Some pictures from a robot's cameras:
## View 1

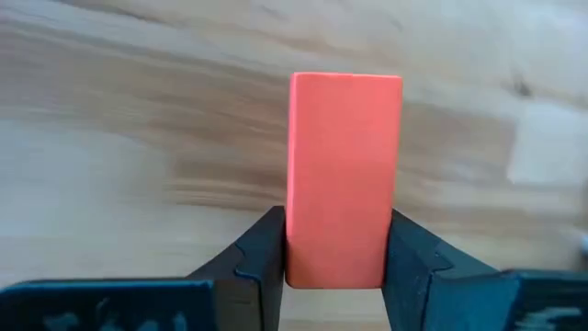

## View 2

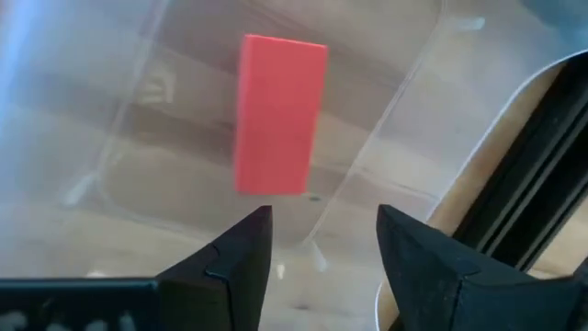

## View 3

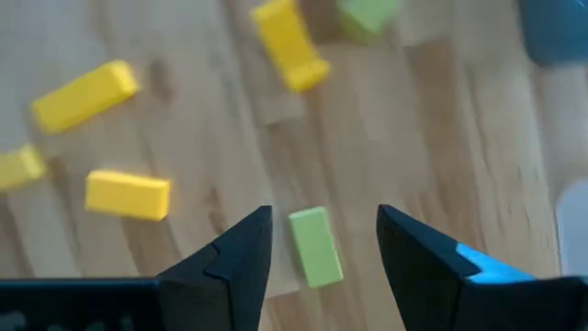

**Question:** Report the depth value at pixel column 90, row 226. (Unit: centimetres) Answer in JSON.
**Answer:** {"estimate_cm": 25.4}

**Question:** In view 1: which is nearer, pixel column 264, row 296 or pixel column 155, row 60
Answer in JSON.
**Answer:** {"estimate": "pixel column 264, row 296"}

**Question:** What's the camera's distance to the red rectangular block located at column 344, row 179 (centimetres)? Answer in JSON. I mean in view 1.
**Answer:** {"estimate_cm": 8.1}

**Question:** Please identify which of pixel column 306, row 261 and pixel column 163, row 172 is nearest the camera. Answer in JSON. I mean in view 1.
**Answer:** {"estimate": "pixel column 306, row 261"}

